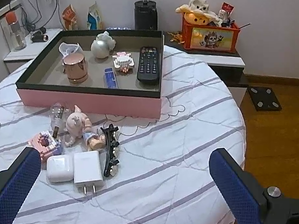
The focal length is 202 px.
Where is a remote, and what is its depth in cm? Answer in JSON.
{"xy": [149, 65], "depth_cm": 43.6}
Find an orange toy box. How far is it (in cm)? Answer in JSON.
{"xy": [209, 34], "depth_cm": 103.6}
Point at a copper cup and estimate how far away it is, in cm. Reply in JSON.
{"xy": [76, 67], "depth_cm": 40.7}
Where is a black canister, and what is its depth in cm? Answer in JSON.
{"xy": [145, 14], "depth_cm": 110.1}
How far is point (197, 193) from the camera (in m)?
0.24
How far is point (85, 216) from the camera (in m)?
0.23
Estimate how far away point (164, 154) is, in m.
0.29
